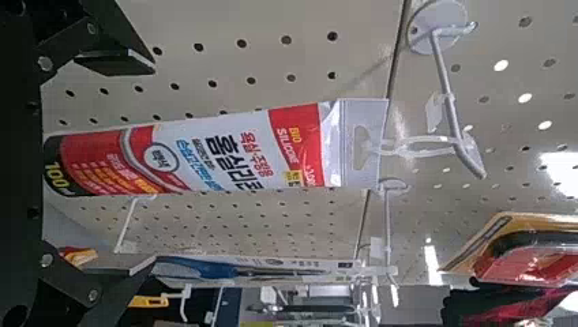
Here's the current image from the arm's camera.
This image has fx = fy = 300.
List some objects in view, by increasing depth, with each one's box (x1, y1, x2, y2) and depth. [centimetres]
red yellow packaged item: [44, 99, 389, 196]; 12.4 cm
white metal display hook: [374, 0, 487, 178]; 17.3 cm
red yellow packaged item: [440, 213, 578, 287]; 21.3 cm
white metal display hook: [379, 178, 409, 287]; 30.9 cm
yellow tool: [128, 296, 169, 308]; 43.9 cm

